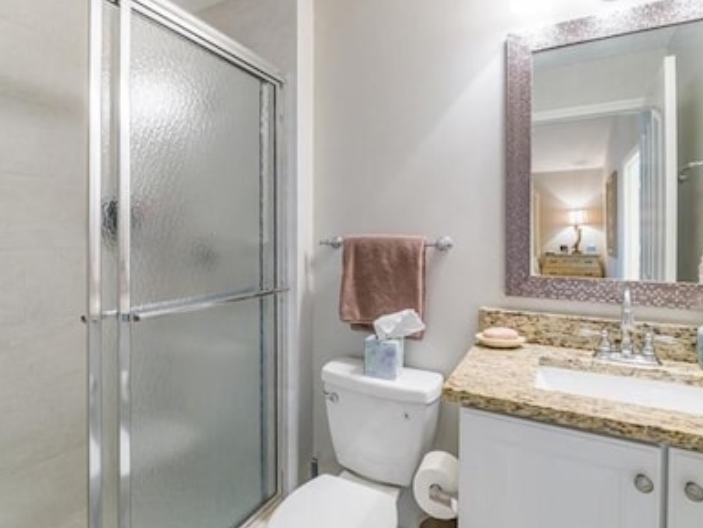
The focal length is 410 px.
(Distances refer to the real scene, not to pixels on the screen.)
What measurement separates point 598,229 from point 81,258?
199 centimetres

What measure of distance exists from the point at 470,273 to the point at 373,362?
470 millimetres

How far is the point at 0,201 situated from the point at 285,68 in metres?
1.21

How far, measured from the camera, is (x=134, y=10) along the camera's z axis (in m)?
0.98

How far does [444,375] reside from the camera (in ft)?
5.19

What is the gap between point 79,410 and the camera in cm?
175

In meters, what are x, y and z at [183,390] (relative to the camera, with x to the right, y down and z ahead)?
(-0.53, 0.39, 1.29)

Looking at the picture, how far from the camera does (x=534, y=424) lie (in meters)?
0.98

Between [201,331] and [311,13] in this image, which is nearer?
[201,331]

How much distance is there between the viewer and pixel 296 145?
64.8 inches

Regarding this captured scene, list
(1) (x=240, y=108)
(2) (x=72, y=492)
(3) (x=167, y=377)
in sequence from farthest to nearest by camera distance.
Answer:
(2) (x=72, y=492)
(1) (x=240, y=108)
(3) (x=167, y=377)

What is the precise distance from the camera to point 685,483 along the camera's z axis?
2.91 ft

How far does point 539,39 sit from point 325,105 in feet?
2.68

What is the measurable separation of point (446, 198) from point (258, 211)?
0.72m

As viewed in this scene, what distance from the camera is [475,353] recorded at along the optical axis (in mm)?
1342

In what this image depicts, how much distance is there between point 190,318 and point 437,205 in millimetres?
956

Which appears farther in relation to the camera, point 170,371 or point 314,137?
point 314,137

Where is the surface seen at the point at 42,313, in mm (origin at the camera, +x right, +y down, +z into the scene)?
(-1249, 190, 1582)

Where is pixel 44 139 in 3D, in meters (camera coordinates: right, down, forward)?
(-1.25, -0.51, 1.53)

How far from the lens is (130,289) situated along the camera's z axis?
1.05m

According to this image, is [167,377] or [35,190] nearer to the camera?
[167,377]

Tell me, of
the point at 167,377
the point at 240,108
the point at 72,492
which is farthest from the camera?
the point at 72,492

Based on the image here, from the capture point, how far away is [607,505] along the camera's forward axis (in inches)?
37.2
